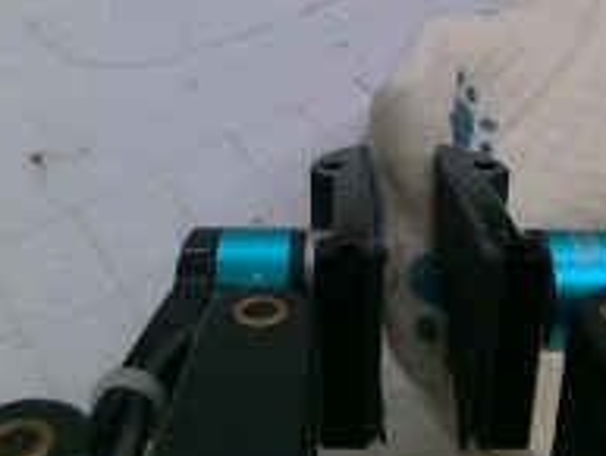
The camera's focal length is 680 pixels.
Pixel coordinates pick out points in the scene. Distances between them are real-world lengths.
- For the log: distance between pixel (529, 218) and pixel (494, 284)?
- 73 millimetres
- How much distance lies between pixel (428, 444) and pixel (372, 312), point to point?
- 54 millimetres
- Pixel (23, 42) is how far from the camera?
- 181 millimetres
- how far away is pixel (428, 444) from the camera in this shot
- 122 millimetres
- How far back from the lens is pixel (441, 168)?
- 102 millimetres
- Pixel (23, 42) and pixel (441, 168): distance?
- 130 millimetres
